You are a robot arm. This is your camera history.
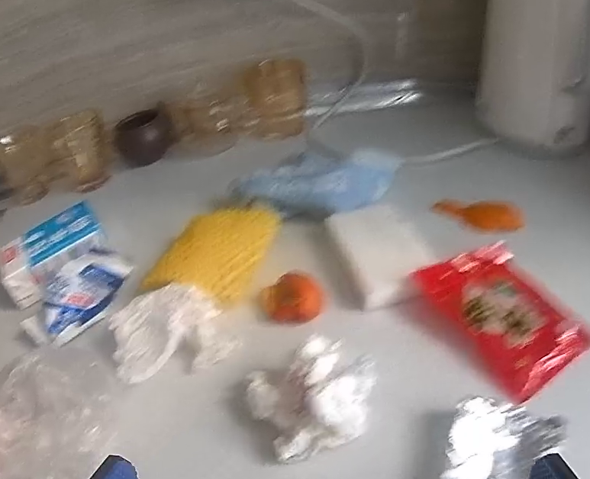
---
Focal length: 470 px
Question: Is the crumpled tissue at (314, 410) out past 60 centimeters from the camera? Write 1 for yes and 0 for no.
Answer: 0

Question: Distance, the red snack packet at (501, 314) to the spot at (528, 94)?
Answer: 29.6 centimeters

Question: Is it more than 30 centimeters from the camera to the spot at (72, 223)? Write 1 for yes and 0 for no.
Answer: 1

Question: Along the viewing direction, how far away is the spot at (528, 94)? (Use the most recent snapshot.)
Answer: 46.3 centimeters

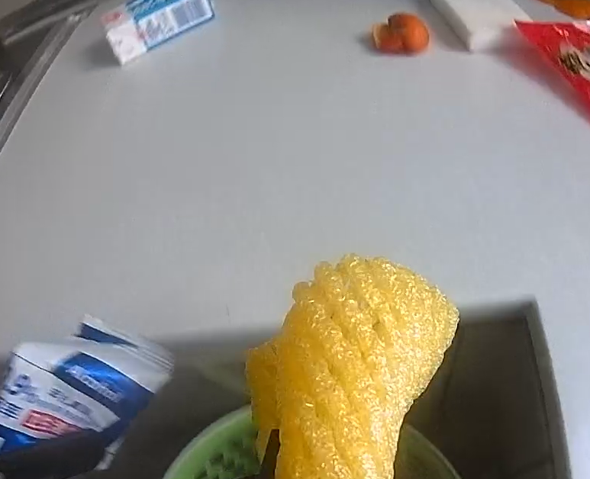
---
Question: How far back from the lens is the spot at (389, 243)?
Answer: 24.0 centimeters

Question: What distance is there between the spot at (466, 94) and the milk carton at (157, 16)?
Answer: 29.9 centimeters

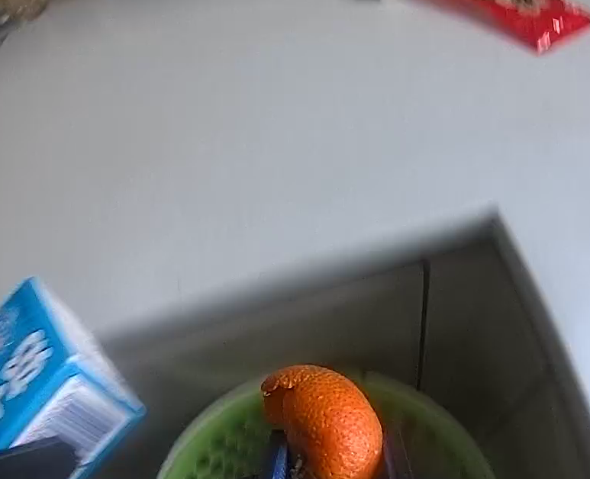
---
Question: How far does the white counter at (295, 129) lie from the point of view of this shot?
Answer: 26.1 centimeters

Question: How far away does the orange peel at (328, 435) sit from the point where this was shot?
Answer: 10.1 centimeters

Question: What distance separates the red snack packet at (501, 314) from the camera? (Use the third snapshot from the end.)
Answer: 29.8 centimeters

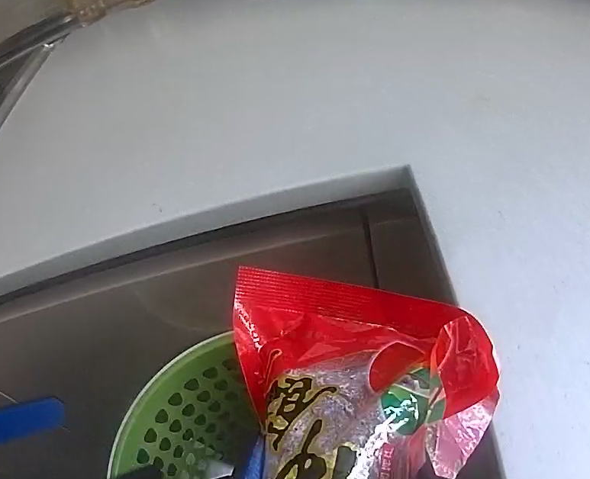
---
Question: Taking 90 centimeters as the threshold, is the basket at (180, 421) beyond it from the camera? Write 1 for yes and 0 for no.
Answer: 0

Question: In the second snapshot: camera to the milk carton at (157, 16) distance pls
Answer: 41.1 centimeters

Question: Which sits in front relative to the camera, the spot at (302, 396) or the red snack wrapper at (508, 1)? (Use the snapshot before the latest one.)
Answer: the spot at (302, 396)

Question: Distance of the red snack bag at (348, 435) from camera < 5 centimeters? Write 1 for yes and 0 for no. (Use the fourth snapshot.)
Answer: 0

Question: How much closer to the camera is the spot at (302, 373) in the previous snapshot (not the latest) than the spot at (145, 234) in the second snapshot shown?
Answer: 16.6 centimeters

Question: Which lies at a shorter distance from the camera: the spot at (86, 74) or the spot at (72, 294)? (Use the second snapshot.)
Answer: the spot at (72, 294)

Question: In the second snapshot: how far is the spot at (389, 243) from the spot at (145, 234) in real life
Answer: 14.8 centimeters

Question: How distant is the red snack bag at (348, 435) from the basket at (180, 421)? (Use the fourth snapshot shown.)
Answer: 36.2 centimeters

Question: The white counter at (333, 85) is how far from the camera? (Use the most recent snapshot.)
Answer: 34.0 centimeters

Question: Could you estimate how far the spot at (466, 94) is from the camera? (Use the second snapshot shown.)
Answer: 29.8 centimeters

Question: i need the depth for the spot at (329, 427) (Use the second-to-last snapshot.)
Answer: 10.2 centimeters

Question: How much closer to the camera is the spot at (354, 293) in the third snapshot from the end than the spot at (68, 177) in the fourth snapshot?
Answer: 24.5 centimeters

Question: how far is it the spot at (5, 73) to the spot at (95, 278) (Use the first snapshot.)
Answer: 39.4 centimeters

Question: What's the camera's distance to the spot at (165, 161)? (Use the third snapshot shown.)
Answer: 27.3 centimeters

